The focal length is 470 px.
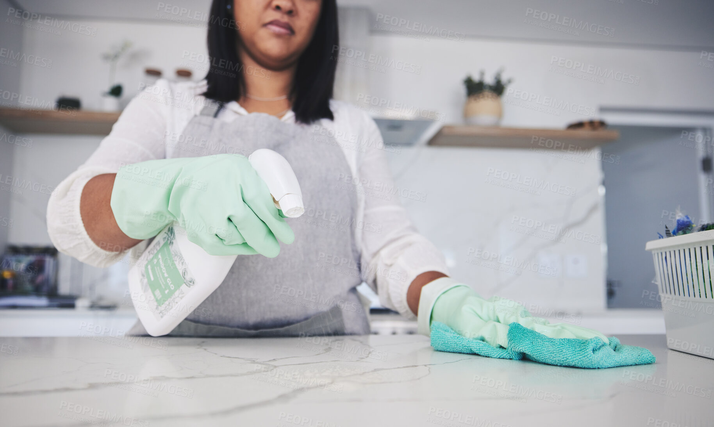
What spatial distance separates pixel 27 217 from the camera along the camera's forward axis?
191cm

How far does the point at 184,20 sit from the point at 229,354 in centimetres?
188

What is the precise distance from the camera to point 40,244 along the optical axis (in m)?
1.90

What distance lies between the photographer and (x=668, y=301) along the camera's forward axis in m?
0.60

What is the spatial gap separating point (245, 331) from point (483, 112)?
153 centimetres

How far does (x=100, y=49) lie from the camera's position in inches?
79.0

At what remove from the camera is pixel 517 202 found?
2.15 meters

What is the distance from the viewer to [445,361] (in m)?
0.52

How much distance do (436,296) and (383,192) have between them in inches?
12.0

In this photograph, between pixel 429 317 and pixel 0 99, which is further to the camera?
pixel 0 99

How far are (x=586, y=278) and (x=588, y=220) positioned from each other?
27 cm

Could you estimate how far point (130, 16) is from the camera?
6.56ft

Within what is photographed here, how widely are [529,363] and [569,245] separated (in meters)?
1.82

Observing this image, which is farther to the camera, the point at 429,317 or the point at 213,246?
the point at 429,317

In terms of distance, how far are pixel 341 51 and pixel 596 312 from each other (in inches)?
58.1

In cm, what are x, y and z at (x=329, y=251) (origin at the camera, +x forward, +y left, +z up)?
(86, 5, -7)

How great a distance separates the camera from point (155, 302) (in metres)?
0.60

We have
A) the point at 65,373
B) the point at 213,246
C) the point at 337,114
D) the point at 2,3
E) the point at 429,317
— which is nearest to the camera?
the point at 65,373

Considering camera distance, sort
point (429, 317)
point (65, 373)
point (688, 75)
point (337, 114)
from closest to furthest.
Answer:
point (65, 373), point (429, 317), point (337, 114), point (688, 75)

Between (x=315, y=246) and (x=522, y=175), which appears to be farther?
(x=522, y=175)

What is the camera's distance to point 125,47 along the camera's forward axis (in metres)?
1.98

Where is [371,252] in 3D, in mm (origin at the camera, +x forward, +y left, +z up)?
(933, -28, -76)

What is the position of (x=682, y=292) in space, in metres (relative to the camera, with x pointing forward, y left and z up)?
(0.57, -0.39, -0.09)
